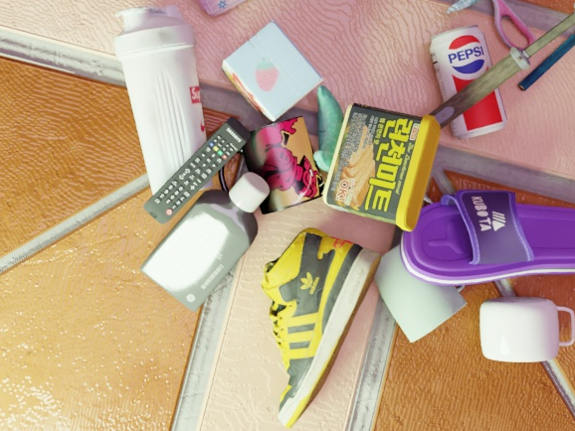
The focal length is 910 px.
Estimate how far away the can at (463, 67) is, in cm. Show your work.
Edge pixels: (452, 29), (483, 135)
Physical size parallel to the image plane ~ 13.7 cm
Size in pixels = sqrt((483 - 452)**2 + (135 - 29)**2) = 110 px
Distance from the camera = focal length * physical size / size in pixels = 910 * 13.7 / 110 = 113.3 cm
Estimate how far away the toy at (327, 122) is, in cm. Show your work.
Edge pixels: (325, 86), (321, 171)
Physical size parallel to the image plane ~ 10.3 cm
Size in pixels = sqrt((325 - 321)**2 + (171 - 86)**2) = 85 px
Distance from the camera = focal length * physical size / size in pixels = 910 * 10.3 / 85 = 110.3 cm
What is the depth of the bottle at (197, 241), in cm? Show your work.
Edge pixels: (262, 178), (166, 291)
Physical size parallel to the image plane ~ 17.1 cm
Size in pixels = sqrt((262 - 166)**2 + (291 - 178)**2) = 148 px
Distance from the camera = focal length * physical size / size in pixels = 910 * 17.1 / 148 = 105.1 cm
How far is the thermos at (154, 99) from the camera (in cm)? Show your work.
Edge pixels: (120, 10), (165, 182)
Physical size parallel to the image plane ~ 20.9 cm
Size in pixels = sqrt((165 - 120)**2 + (182 - 10)**2) = 178 px
Distance from the camera = focal length * physical size / size in pixels = 910 * 20.9 / 178 = 106.8 cm
